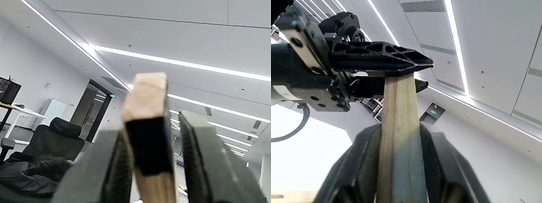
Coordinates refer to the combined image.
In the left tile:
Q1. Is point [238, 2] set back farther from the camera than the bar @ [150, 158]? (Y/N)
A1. Y

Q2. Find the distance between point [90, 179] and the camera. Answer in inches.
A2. The camera is 2.2 inches from point [90, 179].

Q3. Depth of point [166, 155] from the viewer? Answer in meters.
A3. 0.069 meters or so.

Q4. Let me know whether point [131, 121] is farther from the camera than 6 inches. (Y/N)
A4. N

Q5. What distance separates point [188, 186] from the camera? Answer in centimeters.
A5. Somewhere near 7.5 centimeters.

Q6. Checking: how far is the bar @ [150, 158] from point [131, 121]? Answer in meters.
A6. It comes to 0.018 meters.

